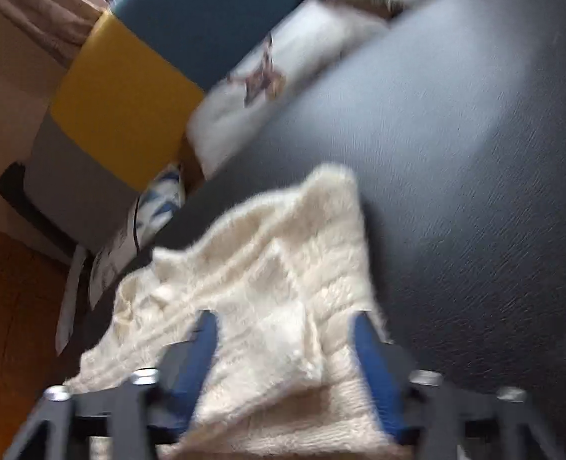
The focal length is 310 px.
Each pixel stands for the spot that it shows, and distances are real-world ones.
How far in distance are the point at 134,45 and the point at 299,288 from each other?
0.846 meters

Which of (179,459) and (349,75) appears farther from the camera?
(349,75)

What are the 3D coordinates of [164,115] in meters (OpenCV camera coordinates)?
(-0.337, -0.327, 0.795)

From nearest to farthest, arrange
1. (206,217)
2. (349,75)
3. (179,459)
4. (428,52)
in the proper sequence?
(179,459) → (428,52) → (349,75) → (206,217)

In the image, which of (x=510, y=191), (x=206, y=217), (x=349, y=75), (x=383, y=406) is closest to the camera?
(x=383, y=406)

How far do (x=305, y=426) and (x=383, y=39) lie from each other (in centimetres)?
33.0

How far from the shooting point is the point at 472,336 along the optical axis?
114 millimetres

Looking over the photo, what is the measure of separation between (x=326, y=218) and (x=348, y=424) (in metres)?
0.107

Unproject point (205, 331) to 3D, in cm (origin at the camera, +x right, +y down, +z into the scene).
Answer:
(-2.8, 3.6, 10.4)

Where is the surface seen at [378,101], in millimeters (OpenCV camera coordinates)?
(77, -104, 226)

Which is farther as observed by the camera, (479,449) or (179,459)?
(179,459)

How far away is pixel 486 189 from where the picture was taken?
13.9 cm

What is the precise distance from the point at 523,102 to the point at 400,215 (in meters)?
0.114

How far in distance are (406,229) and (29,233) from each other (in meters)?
1.666

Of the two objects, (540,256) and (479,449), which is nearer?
(479,449)

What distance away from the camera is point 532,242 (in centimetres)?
11.0

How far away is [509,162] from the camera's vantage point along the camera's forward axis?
0.133 meters

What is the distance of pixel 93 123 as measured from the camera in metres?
0.770

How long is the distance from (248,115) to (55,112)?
67.7cm

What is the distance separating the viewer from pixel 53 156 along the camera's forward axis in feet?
2.653

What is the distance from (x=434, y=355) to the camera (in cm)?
12.2

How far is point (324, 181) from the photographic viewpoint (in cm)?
17.5

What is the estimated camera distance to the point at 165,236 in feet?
1.240
